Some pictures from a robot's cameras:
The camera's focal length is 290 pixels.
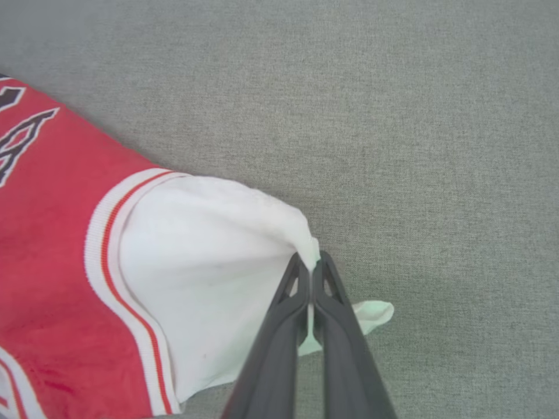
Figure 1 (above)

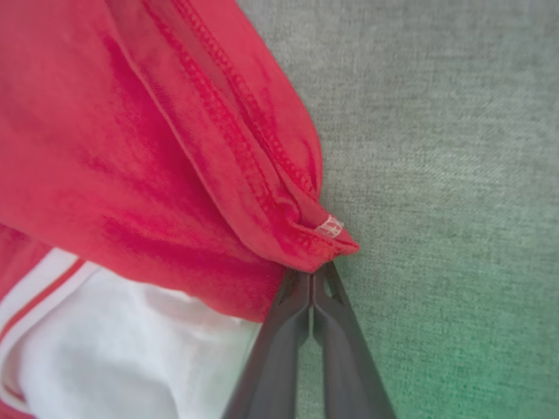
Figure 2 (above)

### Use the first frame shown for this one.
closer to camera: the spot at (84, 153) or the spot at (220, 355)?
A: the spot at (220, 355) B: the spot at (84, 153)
A

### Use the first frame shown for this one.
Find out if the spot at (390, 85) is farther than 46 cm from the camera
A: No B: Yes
A

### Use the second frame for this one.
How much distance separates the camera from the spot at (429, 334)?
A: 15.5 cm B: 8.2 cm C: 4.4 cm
B

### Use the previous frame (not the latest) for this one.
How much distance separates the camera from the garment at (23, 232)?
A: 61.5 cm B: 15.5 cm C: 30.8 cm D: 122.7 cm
B

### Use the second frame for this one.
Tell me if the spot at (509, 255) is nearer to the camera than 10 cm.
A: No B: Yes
B

